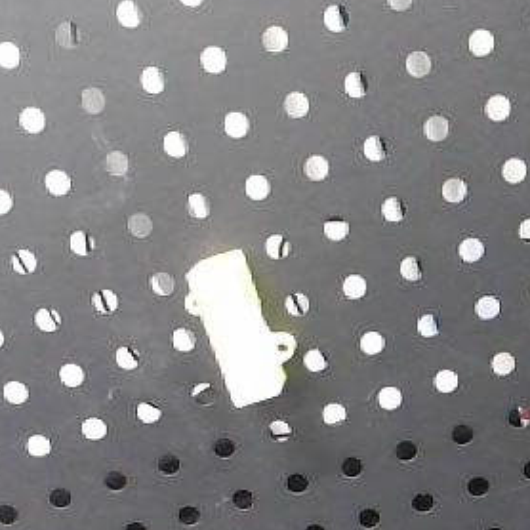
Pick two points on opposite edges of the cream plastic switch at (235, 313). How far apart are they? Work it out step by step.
True size ≈ 3.8 cm
Endpoints: (208, 257), (276, 396)
Size in pixels = √((276 − 208)² + (396 − 257)²) = 155 px
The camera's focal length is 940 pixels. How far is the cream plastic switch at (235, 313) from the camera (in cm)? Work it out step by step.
Distance from the camera = focal length × true size / size in pixels = 940 × 3.8 / 155 = 23.0 cm
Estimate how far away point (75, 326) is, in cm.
24.5
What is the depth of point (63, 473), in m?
0.26
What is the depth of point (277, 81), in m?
0.23
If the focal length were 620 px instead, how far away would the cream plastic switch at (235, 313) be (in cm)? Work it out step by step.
Distance from the camera = focal length × true size / size in pixels = 620 × 3.8 / 155 = 15.2 cm
